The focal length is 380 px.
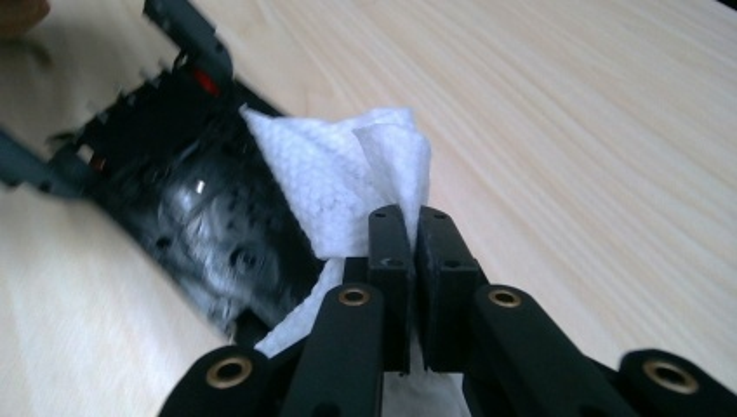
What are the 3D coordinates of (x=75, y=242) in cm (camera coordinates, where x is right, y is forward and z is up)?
(-11.1, 14.2, -1.3)

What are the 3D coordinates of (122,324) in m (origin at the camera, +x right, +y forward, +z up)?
(-0.084, 0.128, -0.039)

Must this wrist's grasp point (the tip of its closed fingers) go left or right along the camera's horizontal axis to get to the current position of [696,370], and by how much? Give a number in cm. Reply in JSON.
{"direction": "right", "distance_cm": 3.8}

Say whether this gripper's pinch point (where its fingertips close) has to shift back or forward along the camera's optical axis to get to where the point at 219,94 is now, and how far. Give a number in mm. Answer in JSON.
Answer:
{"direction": "forward", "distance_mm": 31}

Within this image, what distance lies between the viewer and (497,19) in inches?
10.29

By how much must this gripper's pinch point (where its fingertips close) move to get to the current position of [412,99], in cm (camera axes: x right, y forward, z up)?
(1.6, 9.3, 6.6)

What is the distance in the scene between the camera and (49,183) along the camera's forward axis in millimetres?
122

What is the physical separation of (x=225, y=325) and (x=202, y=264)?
2.3 cm

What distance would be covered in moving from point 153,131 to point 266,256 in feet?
0.237

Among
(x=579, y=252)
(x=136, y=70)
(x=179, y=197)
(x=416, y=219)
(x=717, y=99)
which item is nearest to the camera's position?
(x=416, y=219)

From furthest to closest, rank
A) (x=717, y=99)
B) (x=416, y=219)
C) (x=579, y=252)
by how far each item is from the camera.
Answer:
(x=717, y=99)
(x=579, y=252)
(x=416, y=219)

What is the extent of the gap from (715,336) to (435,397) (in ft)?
0.446

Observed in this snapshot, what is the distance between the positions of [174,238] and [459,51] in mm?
198

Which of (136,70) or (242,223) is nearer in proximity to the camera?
(242,223)

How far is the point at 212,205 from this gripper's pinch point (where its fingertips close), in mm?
62

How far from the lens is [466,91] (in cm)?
21.4

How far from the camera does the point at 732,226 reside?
0.179 m

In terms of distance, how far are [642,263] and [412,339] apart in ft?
0.445

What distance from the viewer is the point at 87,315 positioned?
12.8 centimetres

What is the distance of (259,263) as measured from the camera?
99mm

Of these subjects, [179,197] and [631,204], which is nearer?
[179,197]

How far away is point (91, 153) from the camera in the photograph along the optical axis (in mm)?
128

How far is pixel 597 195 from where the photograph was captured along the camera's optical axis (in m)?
0.181

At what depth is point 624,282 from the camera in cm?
15.6

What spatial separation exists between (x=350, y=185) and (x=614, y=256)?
0.130 meters

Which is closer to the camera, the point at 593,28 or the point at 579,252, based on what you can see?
the point at 579,252

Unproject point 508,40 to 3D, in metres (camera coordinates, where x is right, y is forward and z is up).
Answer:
(0.093, 0.248, 0.111)
